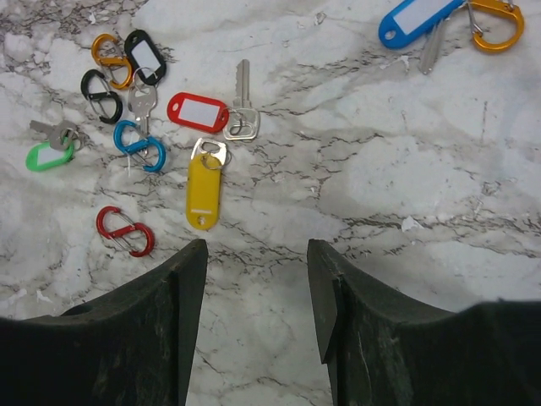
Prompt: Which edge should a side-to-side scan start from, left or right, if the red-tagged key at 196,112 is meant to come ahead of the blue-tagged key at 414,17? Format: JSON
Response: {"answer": "left"}

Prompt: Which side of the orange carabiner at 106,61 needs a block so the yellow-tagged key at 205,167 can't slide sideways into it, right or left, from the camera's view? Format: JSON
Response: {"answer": "right"}

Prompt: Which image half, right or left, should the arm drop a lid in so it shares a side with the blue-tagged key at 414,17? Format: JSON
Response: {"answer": "right"}

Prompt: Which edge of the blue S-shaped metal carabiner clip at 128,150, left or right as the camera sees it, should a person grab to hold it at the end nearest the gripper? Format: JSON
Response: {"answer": "right"}

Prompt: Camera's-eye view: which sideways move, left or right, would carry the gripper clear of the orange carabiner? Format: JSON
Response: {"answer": "right"}

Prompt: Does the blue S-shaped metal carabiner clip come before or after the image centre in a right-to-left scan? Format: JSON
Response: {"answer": "after"}

